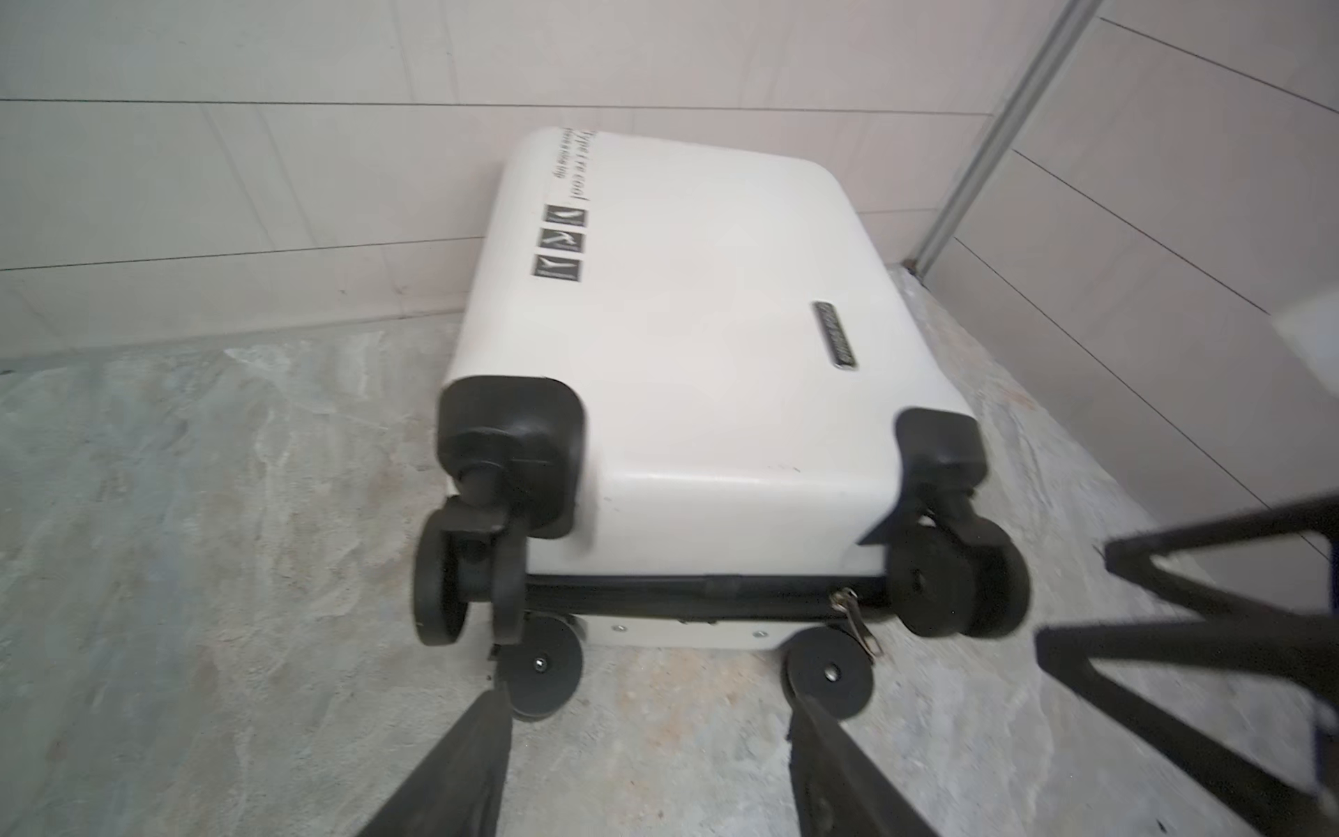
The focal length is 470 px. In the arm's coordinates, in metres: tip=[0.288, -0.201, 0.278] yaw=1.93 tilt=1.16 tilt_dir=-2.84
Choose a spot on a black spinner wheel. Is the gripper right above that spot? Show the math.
Black spinner wheel: pixel (539, 670)
Spot straight below the gripper: (586, 813)
Error right in the picture: about -0.038 m
Error up in the picture: about 0.069 m
Picture right, in the arm's axes = (cos(yaw), sin(yaw)) = (cos(1.93), sin(1.93)) = (-0.352, 0.936)
Picture up, in the arm's axes = (-sin(yaw), cos(yaw)) = (-0.936, -0.352)
Move = error right * picture right + error up * picture up = -0.038 * (-0.352, 0.936) + 0.069 * (-0.936, -0.352) = (-0.051, -0.060) m
Target = tip + move = (0.288, -0.201) + (-0.051, -0.060) = (0.237, -0.261) m
Length of the move = sqrt((-0.051)^2 + (-0.060)^2) = 0.079 m
Lined up (within 0.02 m)? 0.079 >= 0.02, so no
